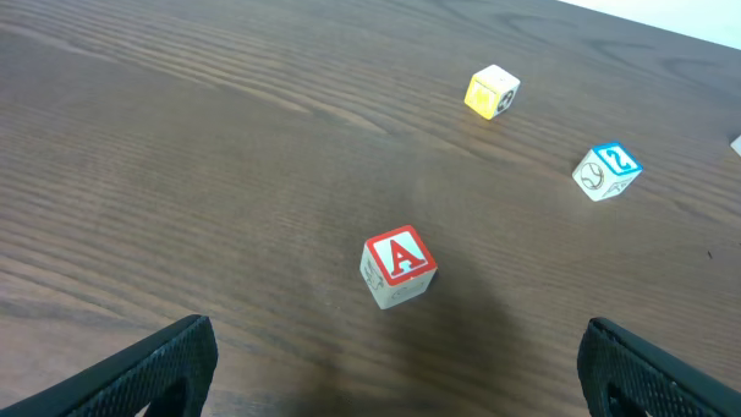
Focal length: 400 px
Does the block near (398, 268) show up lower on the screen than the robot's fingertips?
No.
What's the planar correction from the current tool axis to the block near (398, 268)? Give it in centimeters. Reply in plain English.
To line the gripper up with the block near (398, 268) in its own frame, it should move 0.3 centimetres right and 5.1 centimetres down.
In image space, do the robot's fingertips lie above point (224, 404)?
Yes.
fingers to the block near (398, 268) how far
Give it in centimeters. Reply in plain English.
The Euclidean distance from the gripper fingertips to the block near (398, 268) is 11.0 centimetres.
